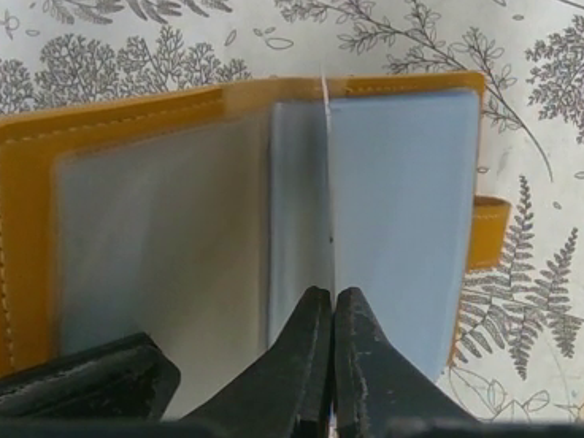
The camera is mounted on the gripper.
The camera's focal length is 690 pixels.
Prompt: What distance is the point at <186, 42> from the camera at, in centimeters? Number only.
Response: 29.1

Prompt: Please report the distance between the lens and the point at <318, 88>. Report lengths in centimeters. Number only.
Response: 16.5

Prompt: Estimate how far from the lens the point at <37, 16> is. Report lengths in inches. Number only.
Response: 12.1

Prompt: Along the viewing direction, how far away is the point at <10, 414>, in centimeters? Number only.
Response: 11.6

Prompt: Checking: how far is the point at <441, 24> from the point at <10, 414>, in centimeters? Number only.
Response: 21.0

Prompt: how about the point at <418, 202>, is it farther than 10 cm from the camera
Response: yep

